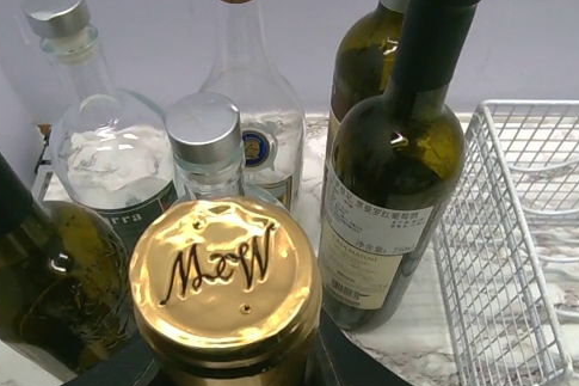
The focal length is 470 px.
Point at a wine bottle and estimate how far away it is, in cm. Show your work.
Pixel: (108, 145)
Opposite edges: (52, 126), (155, 105)
Apparent size = sqrt((155 - 52)^2 + (126 - 105)^2) = 105 px
Actual size ≈ 7.4 cm
Depth = focal length * actual size / apparent size = 470 * 7.4 / 105 = 33.1 cm
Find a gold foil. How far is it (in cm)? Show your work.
Pixel: (227, 288)
Opposite edges: (142, 333), (318, 317)
Apparent size = sqrt((318 - 142)^2 + (333 - 317)^2) = 177 px
Actual size ≈ 3.2 cm
Depth = focal length * actual size / apparent size = 470 * 3.2 / 177 = 8.5 cm
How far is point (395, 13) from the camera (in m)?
0.273
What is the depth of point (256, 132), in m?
0.325
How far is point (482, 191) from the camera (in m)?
0.339
